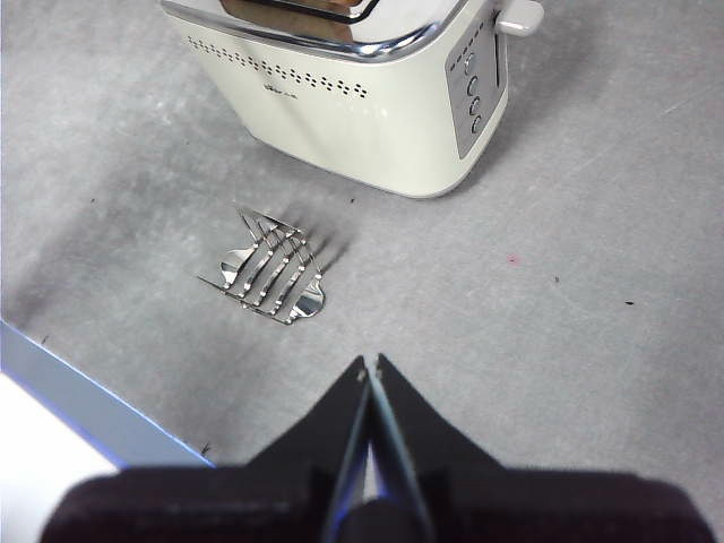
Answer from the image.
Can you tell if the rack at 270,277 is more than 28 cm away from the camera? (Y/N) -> Y
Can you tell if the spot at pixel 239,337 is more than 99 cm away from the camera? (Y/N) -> N
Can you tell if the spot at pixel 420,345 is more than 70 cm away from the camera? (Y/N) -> N
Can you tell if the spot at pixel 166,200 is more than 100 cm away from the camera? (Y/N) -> N
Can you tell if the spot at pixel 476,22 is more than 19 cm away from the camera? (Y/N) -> Y
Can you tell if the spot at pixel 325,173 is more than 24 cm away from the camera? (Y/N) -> Y
